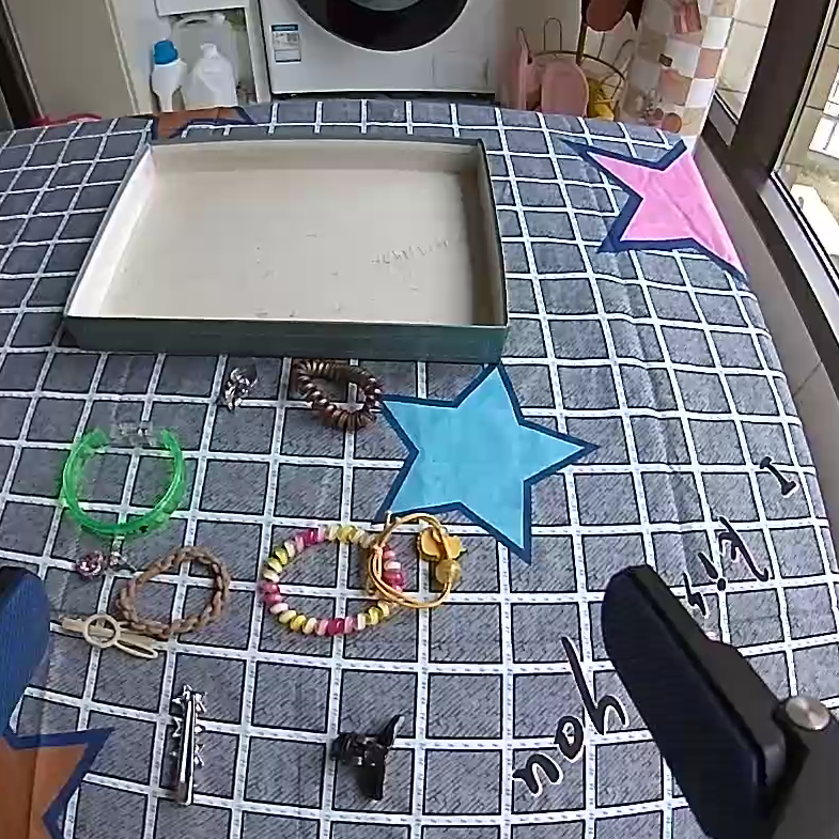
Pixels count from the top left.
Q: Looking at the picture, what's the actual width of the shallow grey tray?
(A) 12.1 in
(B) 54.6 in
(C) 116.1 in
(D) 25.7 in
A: A
